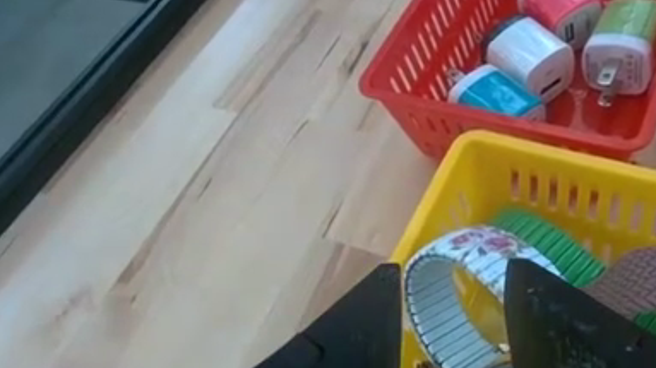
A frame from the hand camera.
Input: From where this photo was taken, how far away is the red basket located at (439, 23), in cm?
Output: 25.9 centimeters
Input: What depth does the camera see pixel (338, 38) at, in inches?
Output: 13.4 inches
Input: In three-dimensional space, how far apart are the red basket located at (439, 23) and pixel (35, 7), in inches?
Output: 101.1 inches
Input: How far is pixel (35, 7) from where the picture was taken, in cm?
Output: 242.6 centimeters
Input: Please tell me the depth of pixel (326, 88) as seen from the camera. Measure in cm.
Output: 31.8 centimeters
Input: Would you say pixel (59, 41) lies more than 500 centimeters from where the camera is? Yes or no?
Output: no
